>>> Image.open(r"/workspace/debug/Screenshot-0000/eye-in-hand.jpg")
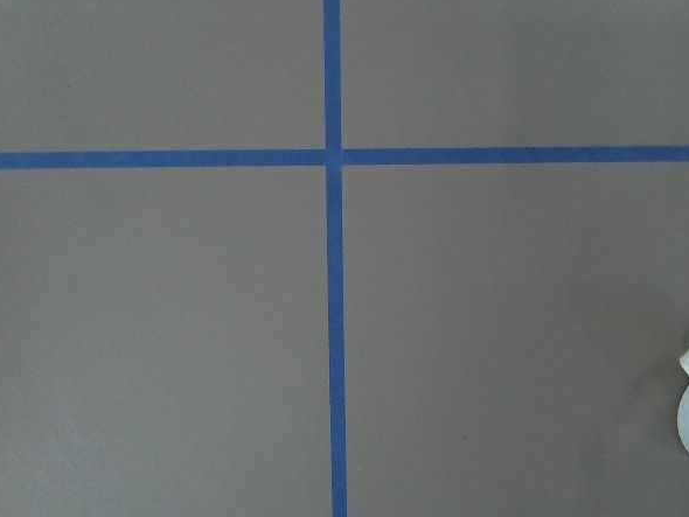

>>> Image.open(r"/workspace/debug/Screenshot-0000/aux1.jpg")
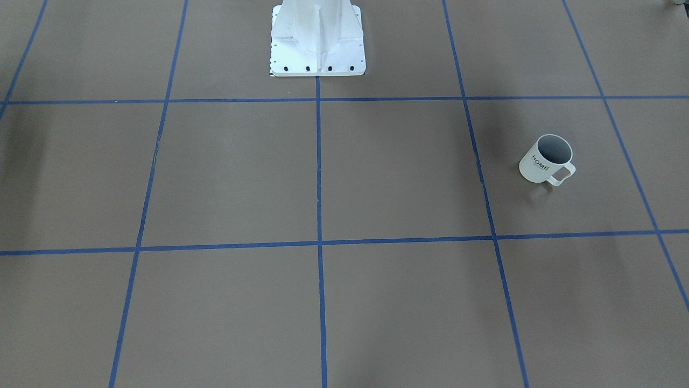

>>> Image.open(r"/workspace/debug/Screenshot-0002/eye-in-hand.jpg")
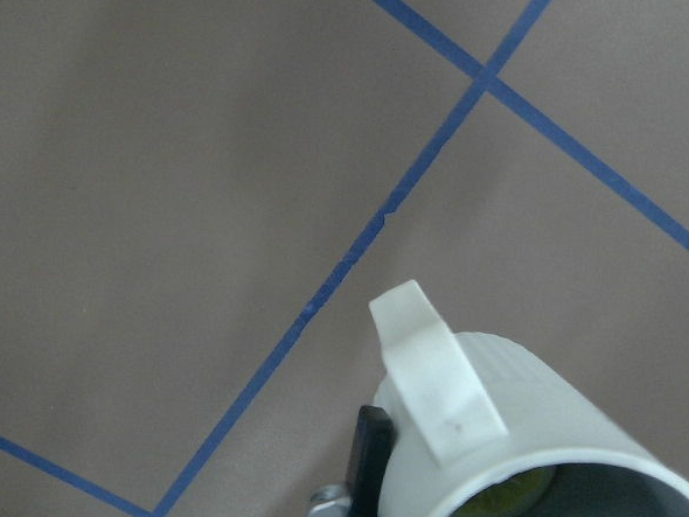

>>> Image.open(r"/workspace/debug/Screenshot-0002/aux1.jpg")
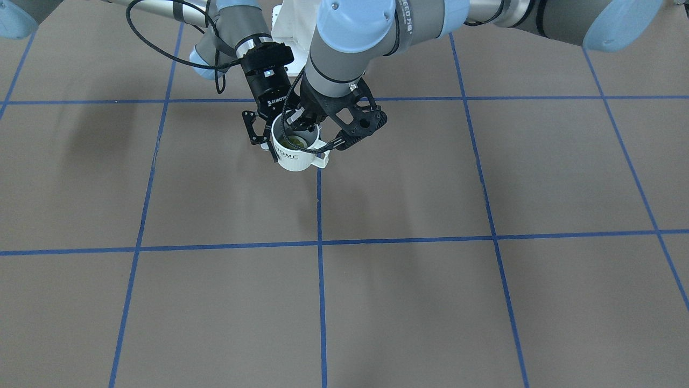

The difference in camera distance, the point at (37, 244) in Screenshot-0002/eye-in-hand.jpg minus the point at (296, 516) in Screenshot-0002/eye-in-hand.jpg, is -6.6 cm.
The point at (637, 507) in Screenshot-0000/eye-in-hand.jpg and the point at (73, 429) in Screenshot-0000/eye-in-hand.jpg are 37.6 cm apart.
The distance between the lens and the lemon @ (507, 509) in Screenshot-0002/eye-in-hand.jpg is 21.4 cm.
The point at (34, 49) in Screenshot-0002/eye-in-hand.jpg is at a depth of 31.3 cm.
